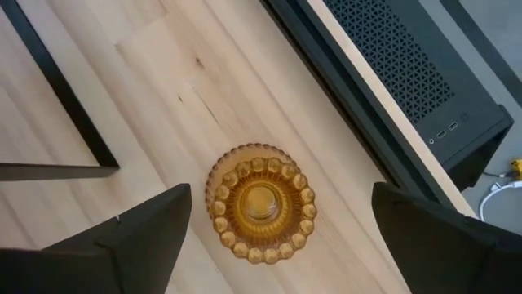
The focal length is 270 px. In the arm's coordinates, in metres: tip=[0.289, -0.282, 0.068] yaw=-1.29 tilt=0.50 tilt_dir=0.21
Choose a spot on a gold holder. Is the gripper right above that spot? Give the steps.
Gold holder: at (262, 236)
Where the gripper would land: (275, 191)
Error right in the image ≈ -0.008 m
Error up in the image ≈ -0.024 m
Image right, in the arm's axes = (cos(yaw), sin(yaw)) = (cos(-1.29), sin(-1.29)) = (0.277, -0.961)
Image up, in the arm's axes = (-sin(yaw), cos(yaw)) = (0.961, 0.277)
Move = error right · image right + error up · image up = -0.008 · (0.277, -0.961) + (-0.024) · (0.961, 0.277) = (-0.025, 0.001) m
New position = tip + move = (0.289, -0.282) + (-0.025, 0.001) = (0.264, -0.281) m
Length of the move = √((-0.025)² + 0.001²) = 0.025 m
Lined up (within 0.02 m)? 0.025 ≥ 0.02, so no
